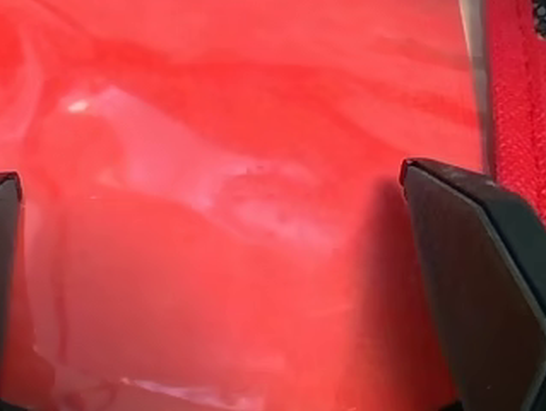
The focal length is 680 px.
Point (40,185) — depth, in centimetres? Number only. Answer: 12.3
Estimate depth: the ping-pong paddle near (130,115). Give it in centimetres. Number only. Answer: 13.3
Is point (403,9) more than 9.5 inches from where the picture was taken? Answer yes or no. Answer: no
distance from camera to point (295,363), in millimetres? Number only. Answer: 116
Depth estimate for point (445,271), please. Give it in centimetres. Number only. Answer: 10.8
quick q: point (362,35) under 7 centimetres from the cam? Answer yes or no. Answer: no
